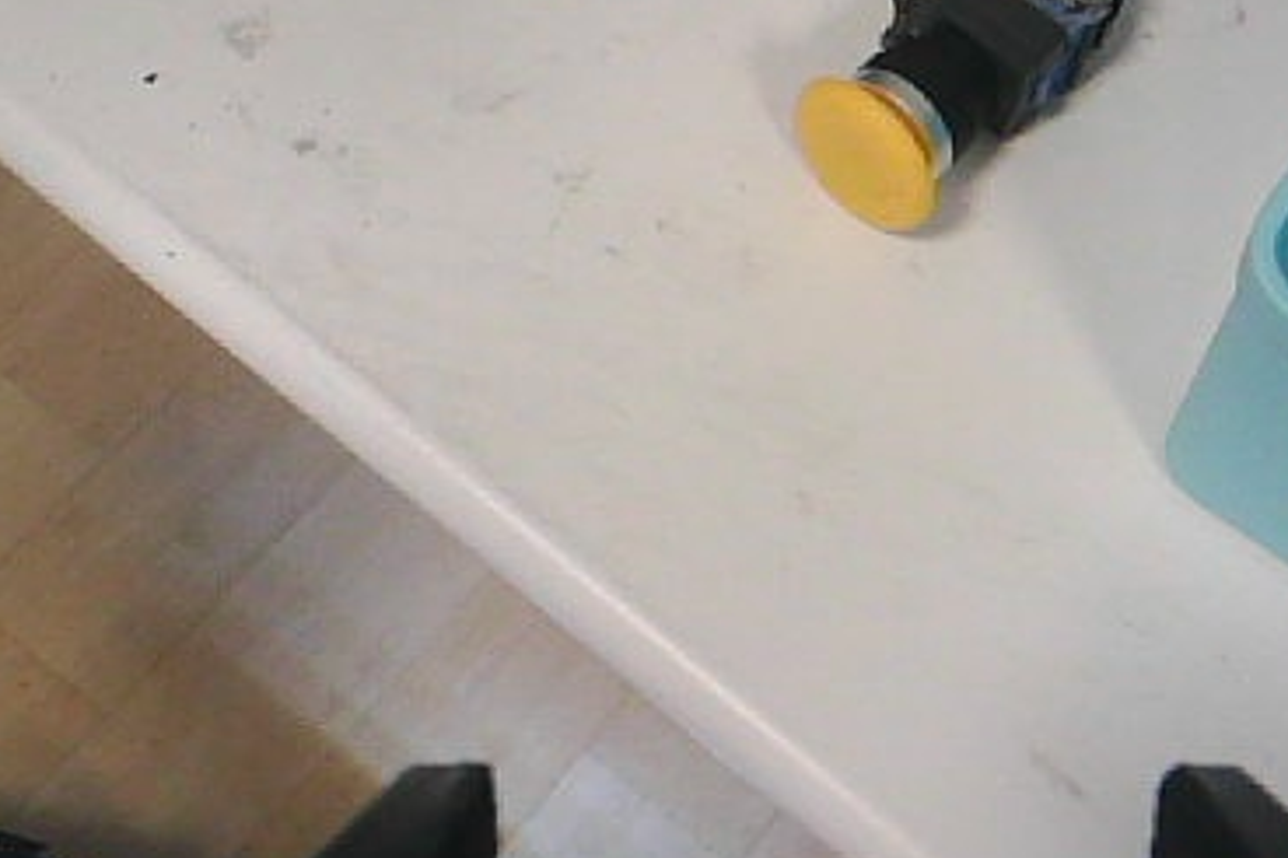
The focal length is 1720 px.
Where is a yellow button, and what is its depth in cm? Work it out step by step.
Pixel: (866, 145)
Endpoints: (806, 89), (930, 213)
Size in the image = √((930 - 806)² + (213 - 89)²) = 175 px
Actual size ≈ 3.8 cm
Distance from the camera = focal length · actual size / size in the image = 1720 · 3.8 / 175 = 37.3 cm
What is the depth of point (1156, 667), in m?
0.365
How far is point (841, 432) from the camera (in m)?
0.378
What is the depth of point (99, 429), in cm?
114.1
